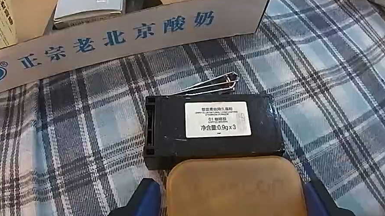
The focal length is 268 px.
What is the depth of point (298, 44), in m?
0.189
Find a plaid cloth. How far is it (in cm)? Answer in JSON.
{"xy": [362, 91], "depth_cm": 17.8}
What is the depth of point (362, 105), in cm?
17.0
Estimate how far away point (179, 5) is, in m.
0.138
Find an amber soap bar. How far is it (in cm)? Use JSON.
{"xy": [235, 203], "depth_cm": 10.8}
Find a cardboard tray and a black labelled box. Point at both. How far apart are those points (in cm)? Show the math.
Cardboard tray: pixel (128, 38), depth ≈ 14.4 cm
Black labelled box: pixel (214, 127), depth ≈ 12.5 cm
Gap across the image ≈ 7.3 cm
Depth gap = 14.4 - 12.5 = 1.9 cm
Distance = √(gap across the image² + depth gap²) = √(7.3² + 1.9²) = 7.5 cm
